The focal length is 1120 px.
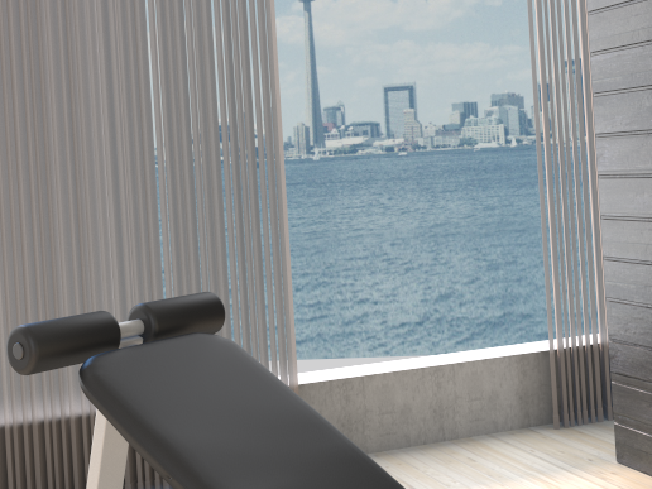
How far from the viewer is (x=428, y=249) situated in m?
32.9

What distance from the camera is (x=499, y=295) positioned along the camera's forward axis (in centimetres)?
3261

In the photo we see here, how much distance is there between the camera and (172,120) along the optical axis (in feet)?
11.3

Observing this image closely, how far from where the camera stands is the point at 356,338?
3353cm

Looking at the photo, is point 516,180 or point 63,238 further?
point 516,180

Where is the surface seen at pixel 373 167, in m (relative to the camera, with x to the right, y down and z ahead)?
(1.40, -2.28, 33.02)

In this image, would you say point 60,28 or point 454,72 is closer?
point 60,28

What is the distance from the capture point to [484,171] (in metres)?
32.4

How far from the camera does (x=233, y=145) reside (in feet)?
11.5

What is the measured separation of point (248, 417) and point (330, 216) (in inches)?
1242

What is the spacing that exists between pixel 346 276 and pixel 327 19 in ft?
25.1

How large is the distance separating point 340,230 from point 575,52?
96.7 ft

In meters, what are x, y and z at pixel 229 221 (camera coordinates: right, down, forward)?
(-0.30, -0.07, 3.53)

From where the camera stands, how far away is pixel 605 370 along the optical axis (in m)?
4.00

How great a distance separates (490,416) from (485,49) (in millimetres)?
29104

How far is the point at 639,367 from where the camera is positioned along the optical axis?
332cm

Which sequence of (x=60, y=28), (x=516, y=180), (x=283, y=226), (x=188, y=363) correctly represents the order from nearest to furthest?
(x=188, y=363), (x=60, y=28), (x=283, y=226), (x=516, y=180)

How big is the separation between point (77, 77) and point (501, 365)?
1747mm

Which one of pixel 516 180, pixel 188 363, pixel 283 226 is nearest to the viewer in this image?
pixel 188 363

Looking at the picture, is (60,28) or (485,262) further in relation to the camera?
(485,262)

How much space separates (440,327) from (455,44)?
8289 mm

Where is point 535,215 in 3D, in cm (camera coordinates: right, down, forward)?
(604, -84, 3221)

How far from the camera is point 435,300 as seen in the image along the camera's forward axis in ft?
108
